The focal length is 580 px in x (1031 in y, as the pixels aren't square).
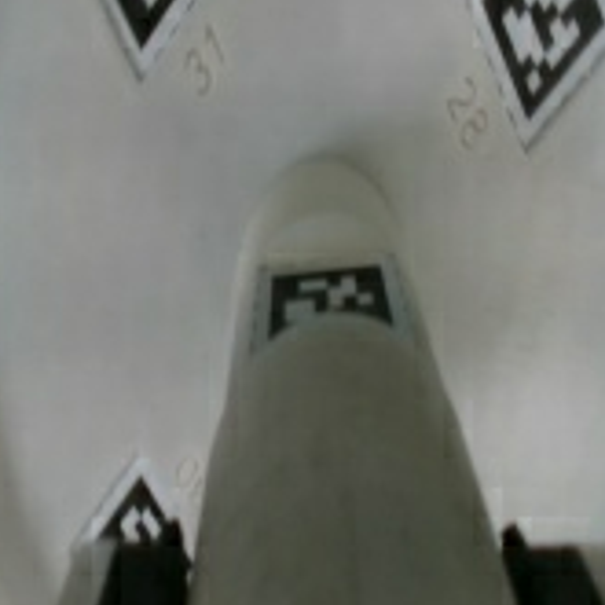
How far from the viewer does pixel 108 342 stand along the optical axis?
149 mm

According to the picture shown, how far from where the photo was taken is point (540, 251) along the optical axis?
14.4 cm

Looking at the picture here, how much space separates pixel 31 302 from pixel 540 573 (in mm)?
122

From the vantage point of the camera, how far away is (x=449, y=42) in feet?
0.440

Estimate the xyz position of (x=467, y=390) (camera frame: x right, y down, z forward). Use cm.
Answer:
(4.3, 1.3, 15.2)

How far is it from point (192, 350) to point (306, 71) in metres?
0.050

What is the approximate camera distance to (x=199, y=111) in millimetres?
137

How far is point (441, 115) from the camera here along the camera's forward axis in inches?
5.42

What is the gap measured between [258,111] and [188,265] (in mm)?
28

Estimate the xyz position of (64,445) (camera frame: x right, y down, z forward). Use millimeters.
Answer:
(-63, 21, 154)

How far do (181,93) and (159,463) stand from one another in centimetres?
5.6

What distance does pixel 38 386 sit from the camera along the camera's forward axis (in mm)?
151

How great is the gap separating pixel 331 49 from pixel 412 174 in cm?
2.6

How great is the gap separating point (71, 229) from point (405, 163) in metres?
0.082

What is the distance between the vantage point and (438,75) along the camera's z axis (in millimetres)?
136

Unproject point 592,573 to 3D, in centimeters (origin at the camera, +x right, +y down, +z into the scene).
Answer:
(3.8, 2.0, 7.8)

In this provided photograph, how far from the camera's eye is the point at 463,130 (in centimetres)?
13.8

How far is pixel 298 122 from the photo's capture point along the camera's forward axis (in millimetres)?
138

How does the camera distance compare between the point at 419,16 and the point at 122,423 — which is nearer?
the point at 419,16
